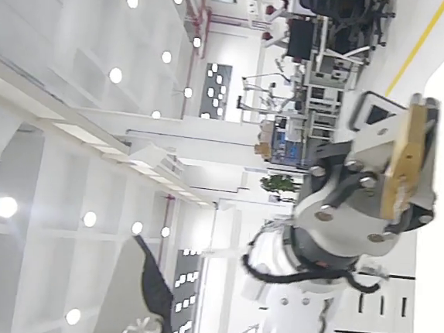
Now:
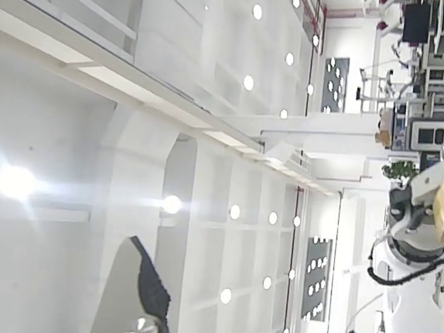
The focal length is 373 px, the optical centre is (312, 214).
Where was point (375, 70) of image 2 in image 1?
[258, 80]
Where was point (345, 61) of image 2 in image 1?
[227, 68]
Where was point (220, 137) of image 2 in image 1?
[76, 132]
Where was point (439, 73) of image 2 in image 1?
[320, 92]
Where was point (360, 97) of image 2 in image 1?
[241, 106]
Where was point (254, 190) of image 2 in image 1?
[116, 196]
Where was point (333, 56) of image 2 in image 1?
[215, 62]
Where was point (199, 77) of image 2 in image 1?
[55, 60]
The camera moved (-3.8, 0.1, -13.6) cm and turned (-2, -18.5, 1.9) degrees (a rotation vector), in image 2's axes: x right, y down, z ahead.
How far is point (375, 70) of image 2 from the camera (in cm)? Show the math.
In image 1: (258, 80)
Lens distortion: small
Without the rotation = (258, 80) rotated by (2, 18.5, -1.9) degrees = (375, 64)
Disparity in y = 64 - 70 = -6 px, too small to triangulate
Estimated depth ≈ 585.6 cm
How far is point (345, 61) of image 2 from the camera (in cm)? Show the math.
In image 1: (227, 68)
Lens distortion: small
Without the rotation = (227, 68) rotated by (2, 18.5, -1.9) degrees = (344, 57)
Disparity in y = 57 - 61 = -4 px, too small to triangulate
Estimated depth ≈ 610.5 cm
